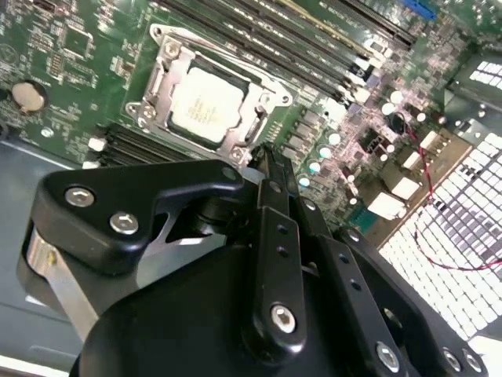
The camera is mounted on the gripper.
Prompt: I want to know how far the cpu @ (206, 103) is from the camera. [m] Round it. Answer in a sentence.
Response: The cpu @ (206, 103) has a depth from the camera of 0.21 meters.

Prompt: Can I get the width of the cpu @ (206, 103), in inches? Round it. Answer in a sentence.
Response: The width of the cpu @ (206, 103) is 2 inches.

